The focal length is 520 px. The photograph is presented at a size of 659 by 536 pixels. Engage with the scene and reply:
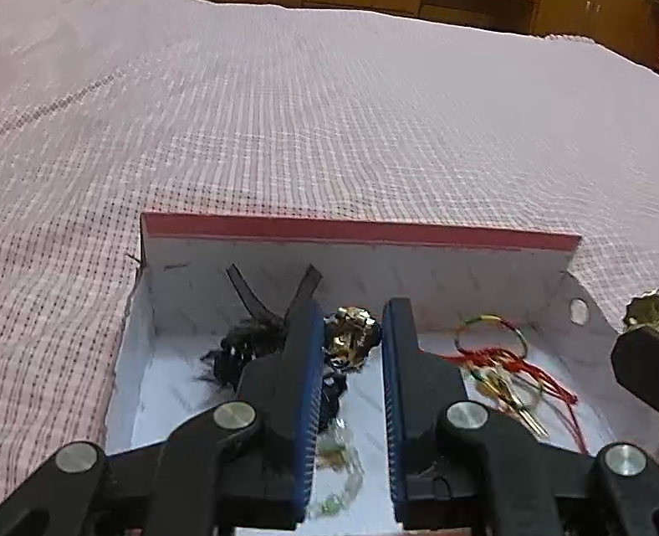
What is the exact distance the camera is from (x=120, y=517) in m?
0.070

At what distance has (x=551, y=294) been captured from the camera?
324 millimetres

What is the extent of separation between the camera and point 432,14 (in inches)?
79.76

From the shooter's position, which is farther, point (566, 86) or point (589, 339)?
point (566, 86)

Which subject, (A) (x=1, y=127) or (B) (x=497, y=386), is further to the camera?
(A) (x=1, y=127)

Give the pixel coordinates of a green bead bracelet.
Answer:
[337,482]

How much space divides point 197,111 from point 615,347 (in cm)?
52.6

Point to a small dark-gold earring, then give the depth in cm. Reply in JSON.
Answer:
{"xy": [351, 333], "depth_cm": 12.3}

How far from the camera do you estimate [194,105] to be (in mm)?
568

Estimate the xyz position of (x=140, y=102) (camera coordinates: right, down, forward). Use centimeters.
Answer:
(-22.8, -19.1, 56.1)

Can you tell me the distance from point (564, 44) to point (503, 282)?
3.849 ft

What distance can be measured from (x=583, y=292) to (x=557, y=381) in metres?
0.059

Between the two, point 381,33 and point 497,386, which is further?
point 381,33

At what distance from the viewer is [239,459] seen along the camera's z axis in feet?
0.256

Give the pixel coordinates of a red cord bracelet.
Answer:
[496, 369]

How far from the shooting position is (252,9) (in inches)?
39.80

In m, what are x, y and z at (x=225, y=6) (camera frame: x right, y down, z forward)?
(-0.239, -0.573, 1.019)

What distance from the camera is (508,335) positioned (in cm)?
33.4

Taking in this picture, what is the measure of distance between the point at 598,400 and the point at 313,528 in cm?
18.6

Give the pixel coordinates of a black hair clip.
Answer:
[245,348]

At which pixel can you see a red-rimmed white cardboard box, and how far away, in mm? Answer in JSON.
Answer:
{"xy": [358, 235], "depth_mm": 282}

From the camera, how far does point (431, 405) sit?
3.38 inches
